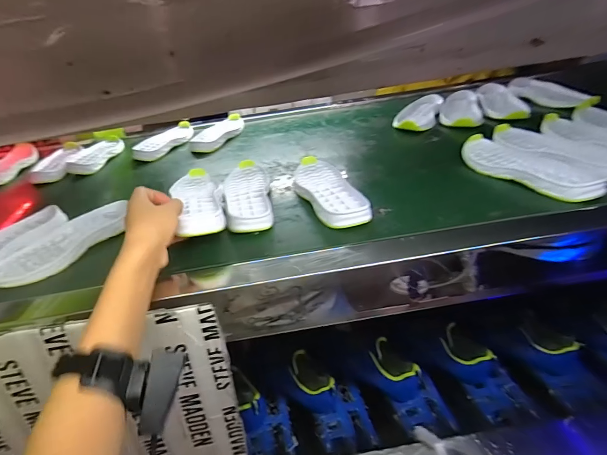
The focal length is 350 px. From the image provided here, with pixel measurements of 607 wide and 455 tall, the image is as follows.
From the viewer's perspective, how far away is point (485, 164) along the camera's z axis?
2.009 feet

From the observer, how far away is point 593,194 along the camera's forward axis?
49.4 centimetres

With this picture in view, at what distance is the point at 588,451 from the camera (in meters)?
0.604

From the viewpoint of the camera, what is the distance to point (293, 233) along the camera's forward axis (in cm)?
49.5

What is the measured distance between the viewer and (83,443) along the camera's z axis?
0.811 ft

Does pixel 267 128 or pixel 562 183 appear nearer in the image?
pixel 562 183

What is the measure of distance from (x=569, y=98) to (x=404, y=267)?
48.8cm

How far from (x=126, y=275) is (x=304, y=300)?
65.6cm

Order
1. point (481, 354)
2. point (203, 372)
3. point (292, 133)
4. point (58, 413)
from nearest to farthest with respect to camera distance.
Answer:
point (58, 413), point (203, 372), point (481, 354), point (292, 133)

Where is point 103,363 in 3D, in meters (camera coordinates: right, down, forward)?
(-0.165, 0.112, 0.272)

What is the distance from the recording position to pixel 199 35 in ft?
0.339

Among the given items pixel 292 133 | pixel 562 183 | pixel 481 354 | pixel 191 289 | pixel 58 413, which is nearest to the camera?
pixel 58 413

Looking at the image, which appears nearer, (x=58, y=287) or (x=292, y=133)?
(x=58, y=287)

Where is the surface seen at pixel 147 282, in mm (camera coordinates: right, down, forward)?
(-162, 57, 345)

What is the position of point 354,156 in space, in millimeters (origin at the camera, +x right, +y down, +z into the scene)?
(98, -143, 715)

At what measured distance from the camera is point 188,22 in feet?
0.333

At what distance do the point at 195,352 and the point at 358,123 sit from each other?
0.671 meters

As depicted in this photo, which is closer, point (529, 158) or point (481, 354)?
point (529, 158)

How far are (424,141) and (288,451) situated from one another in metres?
0.643

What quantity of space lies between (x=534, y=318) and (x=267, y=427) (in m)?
0.530

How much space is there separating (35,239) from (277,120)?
64.8 cm

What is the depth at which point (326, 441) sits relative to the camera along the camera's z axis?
0.613 metres

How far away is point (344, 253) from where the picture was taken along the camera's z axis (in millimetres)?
429
